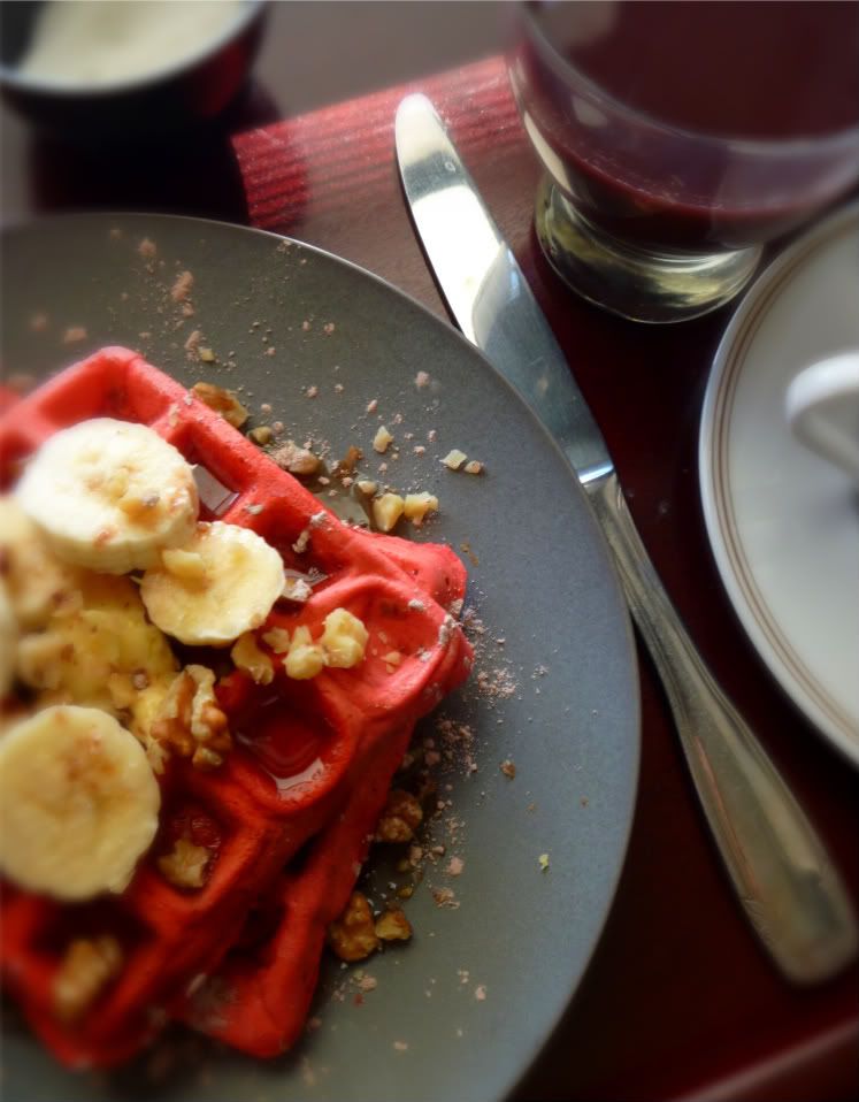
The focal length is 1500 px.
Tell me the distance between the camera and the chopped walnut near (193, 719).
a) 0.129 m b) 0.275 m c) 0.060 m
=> b) 0.275 m
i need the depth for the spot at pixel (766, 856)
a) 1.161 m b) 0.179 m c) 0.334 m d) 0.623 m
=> c) 0.334 m
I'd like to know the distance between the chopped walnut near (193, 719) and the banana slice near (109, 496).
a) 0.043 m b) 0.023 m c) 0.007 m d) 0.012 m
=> a) 0.043 m
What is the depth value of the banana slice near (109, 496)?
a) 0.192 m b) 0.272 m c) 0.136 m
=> b) 0.272 m
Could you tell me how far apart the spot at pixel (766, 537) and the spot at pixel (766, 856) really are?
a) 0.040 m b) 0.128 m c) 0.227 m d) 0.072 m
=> d) 0.072 m
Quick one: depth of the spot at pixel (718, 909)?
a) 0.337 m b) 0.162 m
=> a) 0.337 m
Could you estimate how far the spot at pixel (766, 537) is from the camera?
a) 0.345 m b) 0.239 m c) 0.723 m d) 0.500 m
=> a) 0.345 m
